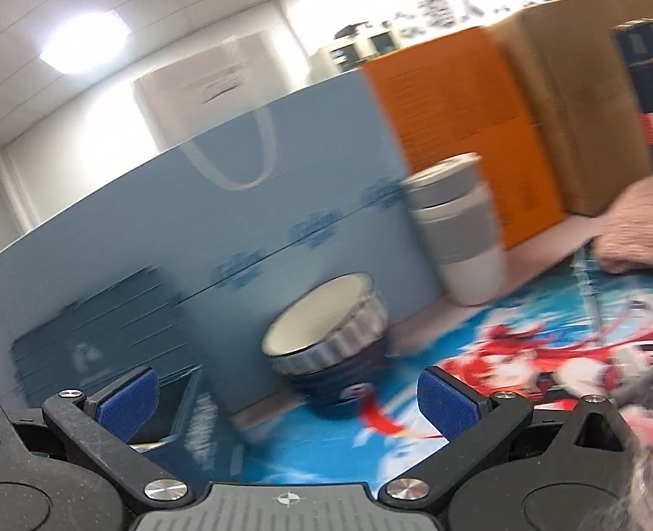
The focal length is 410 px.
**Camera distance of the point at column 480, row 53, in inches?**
Around 17.7in

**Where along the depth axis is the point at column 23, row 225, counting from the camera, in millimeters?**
Around 3307mm

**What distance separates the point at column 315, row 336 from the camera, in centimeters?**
Around 35.3cm

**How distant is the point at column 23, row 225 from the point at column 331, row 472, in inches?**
Around 170.0in

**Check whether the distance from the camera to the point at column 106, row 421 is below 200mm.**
Yes

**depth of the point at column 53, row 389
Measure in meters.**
Around 0.327m

